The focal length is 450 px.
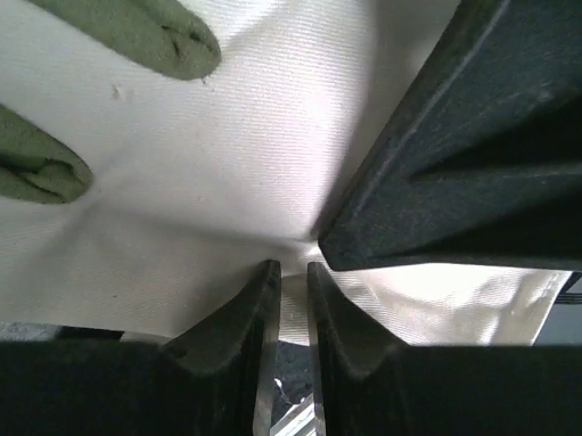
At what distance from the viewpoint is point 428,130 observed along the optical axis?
0.091 m

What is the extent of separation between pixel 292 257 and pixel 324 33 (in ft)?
0.234

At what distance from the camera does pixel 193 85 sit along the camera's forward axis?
11.3 centimetres

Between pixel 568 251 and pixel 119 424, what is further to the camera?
pixel 568 251

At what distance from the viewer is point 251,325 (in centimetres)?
9.0

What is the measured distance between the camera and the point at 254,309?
9.9 centimetres

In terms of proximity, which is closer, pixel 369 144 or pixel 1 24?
pixel 1 24

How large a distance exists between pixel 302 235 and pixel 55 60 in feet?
0.277

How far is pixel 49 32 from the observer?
0.099 metres

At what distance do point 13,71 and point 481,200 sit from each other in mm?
109

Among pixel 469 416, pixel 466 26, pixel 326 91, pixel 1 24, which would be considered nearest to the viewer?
pixel 469 416

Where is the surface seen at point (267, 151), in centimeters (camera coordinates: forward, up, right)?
(12.5, 1.8, -0.7)

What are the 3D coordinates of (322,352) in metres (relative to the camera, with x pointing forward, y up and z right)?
(0.075, -0.022, 0.005)

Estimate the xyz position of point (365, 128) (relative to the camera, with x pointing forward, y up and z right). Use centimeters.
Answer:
(13.4, 2.7, 2.2)

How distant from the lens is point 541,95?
0.270 feet

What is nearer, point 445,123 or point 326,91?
point 445,123

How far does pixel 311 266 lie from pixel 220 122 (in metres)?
0.051

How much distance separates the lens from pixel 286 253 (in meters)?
0.150

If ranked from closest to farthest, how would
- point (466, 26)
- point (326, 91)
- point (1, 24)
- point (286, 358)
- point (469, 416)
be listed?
1. point (469, 416)
2. point (466, 26)
3. point (1, 24)
4. point (326, 91)
5. point (286, 358)

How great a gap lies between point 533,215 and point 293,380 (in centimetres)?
13.1

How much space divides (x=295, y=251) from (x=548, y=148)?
0.278 ft

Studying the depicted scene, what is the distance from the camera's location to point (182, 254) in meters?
0.137

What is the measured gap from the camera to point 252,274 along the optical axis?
14.7cm
